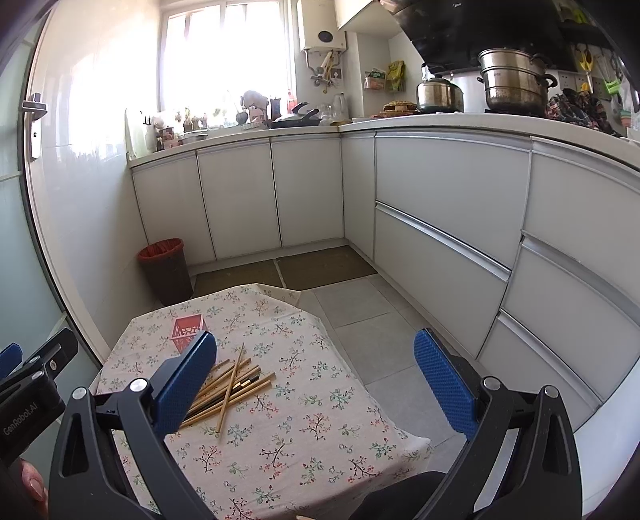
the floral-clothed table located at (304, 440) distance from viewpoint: 340 mm
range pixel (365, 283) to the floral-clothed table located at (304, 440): 964 mm
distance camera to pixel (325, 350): 533 mm
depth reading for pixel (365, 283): 1243 mm
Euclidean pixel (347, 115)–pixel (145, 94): 1514 mm
